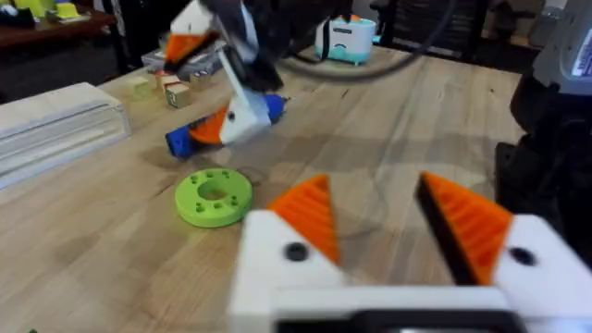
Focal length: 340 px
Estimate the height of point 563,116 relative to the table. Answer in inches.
5
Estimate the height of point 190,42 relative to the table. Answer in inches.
6
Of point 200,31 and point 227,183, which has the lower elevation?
point 227,183
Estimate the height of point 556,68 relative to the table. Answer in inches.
7
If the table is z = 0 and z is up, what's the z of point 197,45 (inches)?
6
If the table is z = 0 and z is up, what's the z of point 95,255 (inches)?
0
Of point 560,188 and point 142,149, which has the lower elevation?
point 142,149
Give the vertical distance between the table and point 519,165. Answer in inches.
2
